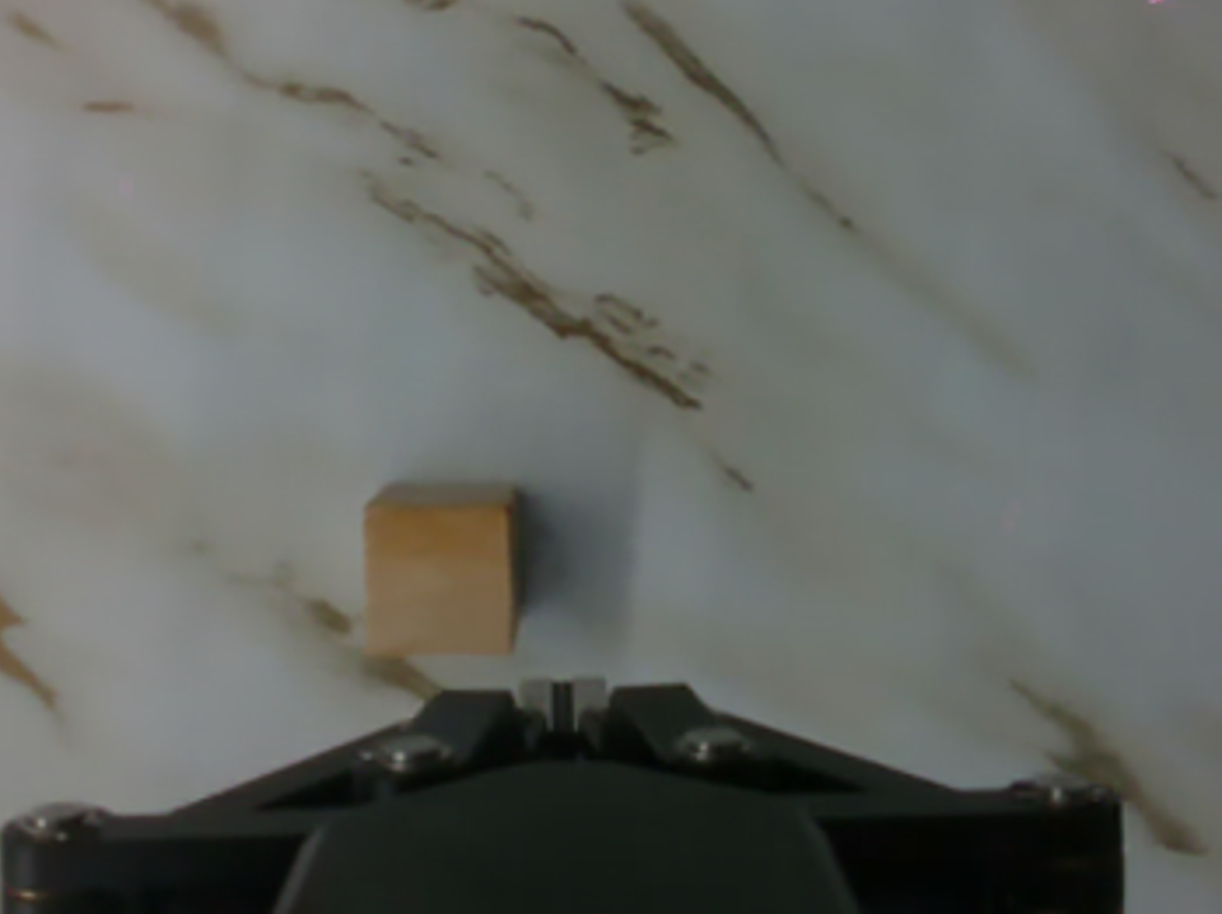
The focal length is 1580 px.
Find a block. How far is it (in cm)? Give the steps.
Pixel: (435, 527)
Opposite edges: (441, 485), (441, 653)
Apparent size = 653 - 485 = 168 px
Physical size ~ 3.4 cm
Depth = focal length * physical size / apparent size = 1580 * 3.4 / 168 = 32.0 cm
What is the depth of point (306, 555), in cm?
34.6
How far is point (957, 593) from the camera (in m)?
0.344
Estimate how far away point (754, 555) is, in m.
0.345
